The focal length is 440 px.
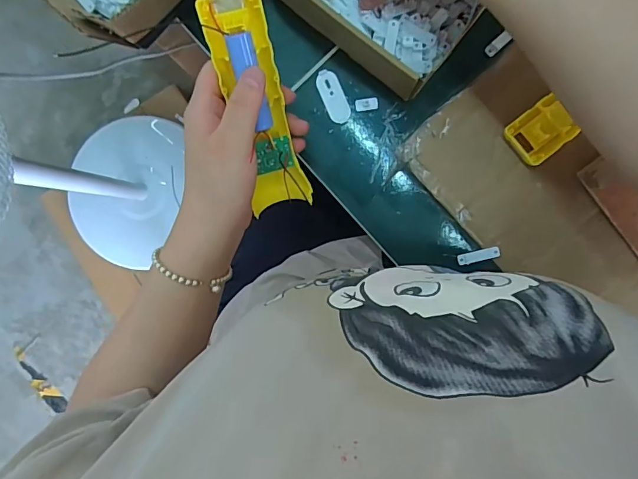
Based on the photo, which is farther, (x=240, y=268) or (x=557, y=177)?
(x=240, y=268)

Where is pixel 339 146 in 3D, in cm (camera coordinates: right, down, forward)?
(2.0, -8.7, 41.1)

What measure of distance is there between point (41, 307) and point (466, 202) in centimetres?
121.5

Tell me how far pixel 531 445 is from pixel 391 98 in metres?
0.315

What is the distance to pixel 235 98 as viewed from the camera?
0.288m

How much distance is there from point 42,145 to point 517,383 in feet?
4.208

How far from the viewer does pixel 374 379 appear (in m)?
0.199

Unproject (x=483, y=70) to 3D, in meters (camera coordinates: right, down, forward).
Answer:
(0.146, -0.151, 0.392)

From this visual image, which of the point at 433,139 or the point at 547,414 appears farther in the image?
the point at 433,139

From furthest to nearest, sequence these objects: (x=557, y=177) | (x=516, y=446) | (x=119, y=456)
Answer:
1. (x=557, y=177)
2. (x=119, y=456)
3. (x=516, y=446)

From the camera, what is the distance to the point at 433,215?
1.342 feet

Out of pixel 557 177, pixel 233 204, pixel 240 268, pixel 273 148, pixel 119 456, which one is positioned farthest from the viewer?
pixel 240 268

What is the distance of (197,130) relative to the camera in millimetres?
298

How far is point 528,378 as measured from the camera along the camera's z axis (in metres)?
0.192

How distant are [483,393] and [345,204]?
255 mm

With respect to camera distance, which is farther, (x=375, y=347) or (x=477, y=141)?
(x=477, y=141)

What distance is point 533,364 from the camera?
0.650ft

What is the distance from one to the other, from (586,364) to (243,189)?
22.0 centimetres

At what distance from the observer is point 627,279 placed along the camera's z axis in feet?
1.265

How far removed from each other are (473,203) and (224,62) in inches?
9.70

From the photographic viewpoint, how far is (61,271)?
1.214 m

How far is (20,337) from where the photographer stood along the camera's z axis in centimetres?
118.4

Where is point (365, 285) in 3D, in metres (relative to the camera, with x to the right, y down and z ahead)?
(0.027, 0.027, 0.259)
